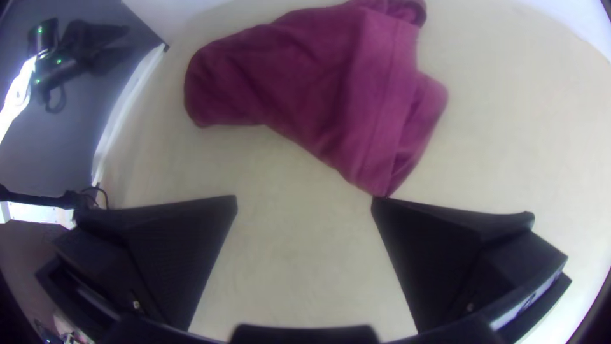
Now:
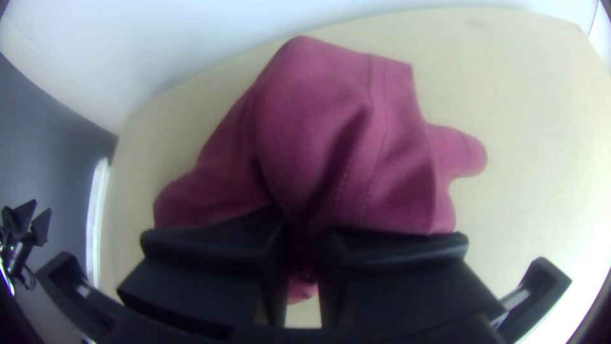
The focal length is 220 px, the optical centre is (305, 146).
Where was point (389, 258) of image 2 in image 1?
on the gripper
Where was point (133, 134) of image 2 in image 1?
[206, 23]
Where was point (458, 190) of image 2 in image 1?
[487, 82]
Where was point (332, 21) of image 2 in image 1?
out of view
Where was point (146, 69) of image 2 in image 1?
out of view
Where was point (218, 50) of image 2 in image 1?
out of view
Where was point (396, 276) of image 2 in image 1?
on the gripper
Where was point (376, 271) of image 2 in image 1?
on the gripper
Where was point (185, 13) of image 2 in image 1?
out of view
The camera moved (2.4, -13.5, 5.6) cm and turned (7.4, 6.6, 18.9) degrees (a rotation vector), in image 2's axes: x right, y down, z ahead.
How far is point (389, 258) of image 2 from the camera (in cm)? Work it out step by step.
Same point in image 1: it moves with the camera, so can't triangulate
Estimated depth: about 3.8 cm
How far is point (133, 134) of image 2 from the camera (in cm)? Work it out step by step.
Same point in image 1: (206, 23)
Lens distortion: too large to triangulate
Estimated depth: about 45.4 cm
